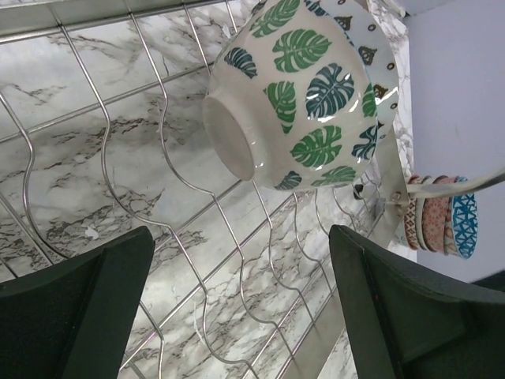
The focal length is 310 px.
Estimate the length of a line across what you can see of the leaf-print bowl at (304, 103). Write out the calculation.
Real size ≈ 8.3 cm
Edges: (207, 95), (374, 95)
Size in pixels = 374 − 207 = 167 px
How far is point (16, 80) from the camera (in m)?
0.167
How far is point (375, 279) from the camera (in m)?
0.094
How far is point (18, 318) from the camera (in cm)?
6.4
